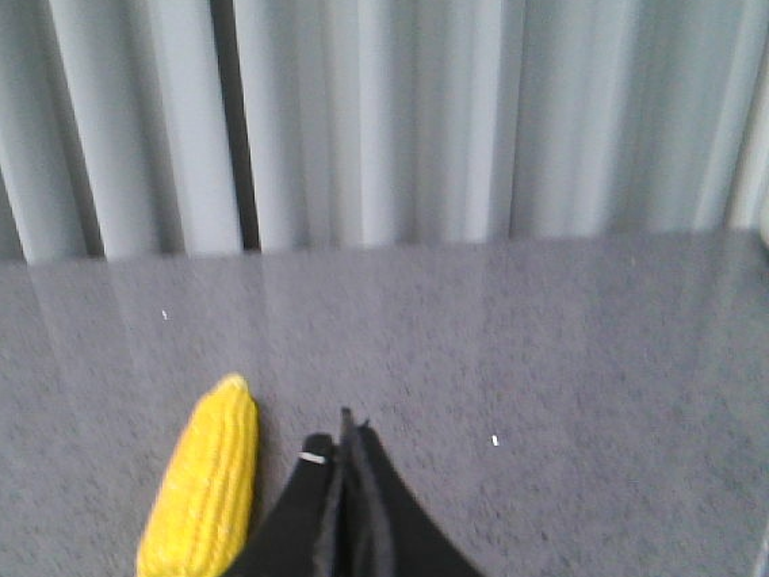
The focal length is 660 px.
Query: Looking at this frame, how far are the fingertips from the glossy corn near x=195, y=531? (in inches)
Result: 9.3in
